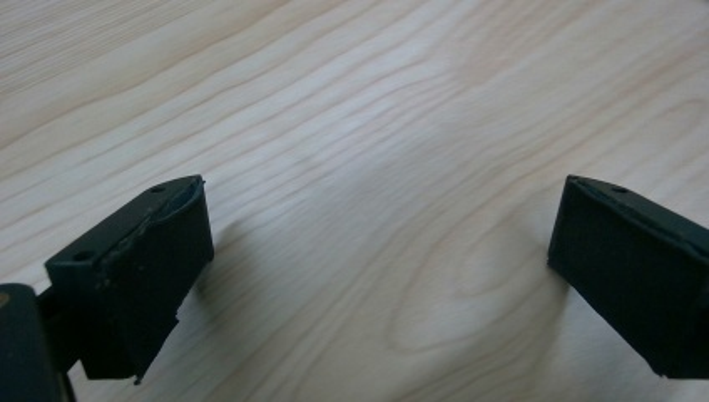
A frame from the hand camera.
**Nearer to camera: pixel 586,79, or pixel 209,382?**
pixel 209,382

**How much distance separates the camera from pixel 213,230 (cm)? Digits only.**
10.7

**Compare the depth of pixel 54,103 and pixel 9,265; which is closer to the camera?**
pixel 9,265

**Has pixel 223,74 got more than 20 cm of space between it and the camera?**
No

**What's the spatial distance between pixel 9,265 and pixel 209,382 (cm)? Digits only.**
6.9

